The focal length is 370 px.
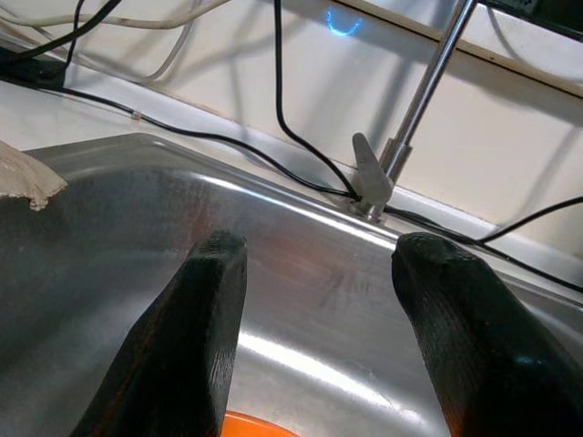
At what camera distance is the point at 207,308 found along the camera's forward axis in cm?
6.5

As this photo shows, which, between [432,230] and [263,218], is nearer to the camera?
[263,218]

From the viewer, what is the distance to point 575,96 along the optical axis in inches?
16.34

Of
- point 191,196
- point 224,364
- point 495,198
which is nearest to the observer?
point 224,364

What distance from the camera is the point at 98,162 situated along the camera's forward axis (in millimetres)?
311

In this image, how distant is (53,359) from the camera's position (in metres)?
0.30

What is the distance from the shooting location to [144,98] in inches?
18.78

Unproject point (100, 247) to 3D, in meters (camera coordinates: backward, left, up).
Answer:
(-0.325, 0.167, -0.029)

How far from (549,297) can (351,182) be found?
251 millimetres

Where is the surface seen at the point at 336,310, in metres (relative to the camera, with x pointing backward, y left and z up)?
(-0.414, -0.053, -0.109)

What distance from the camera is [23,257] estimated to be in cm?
24.6

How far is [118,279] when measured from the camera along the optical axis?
0.36 meters

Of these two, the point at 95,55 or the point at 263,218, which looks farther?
the point at 95,55

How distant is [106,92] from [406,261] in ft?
1.61

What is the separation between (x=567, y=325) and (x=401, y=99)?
0.961 ft

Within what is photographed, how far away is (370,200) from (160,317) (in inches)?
13.39

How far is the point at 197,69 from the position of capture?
0.47m

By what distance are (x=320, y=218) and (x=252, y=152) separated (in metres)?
0.14

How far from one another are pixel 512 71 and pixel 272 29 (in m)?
0.28

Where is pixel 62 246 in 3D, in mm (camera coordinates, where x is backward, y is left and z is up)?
(-283, 174, -25)

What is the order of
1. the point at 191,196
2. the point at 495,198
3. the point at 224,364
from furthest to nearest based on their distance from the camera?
the point at 495,198
the point at 191,196
the point at 224,364

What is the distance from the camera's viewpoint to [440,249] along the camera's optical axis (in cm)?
8.5

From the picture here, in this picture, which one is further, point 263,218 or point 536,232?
point 536,232
